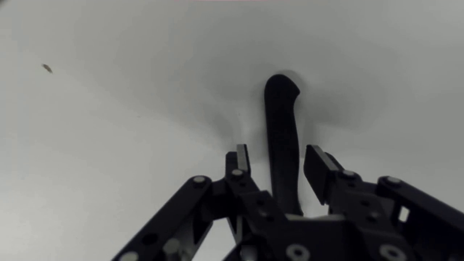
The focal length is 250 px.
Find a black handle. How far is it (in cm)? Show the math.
Position in the image: (281, 90)
Opposite edges: (268, 145), (298, 144)
Size in the image = sqrt((298 - 268)^2 + (145 - 144)^2) = 30 px
Actual size: about 2.1 cm
Distance = focal length * actual size / size in the image = 250 * 2.1 / 30 = 17.5 cm
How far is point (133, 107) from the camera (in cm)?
17.0
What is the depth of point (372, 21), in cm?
17.2
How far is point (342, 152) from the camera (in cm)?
17.8
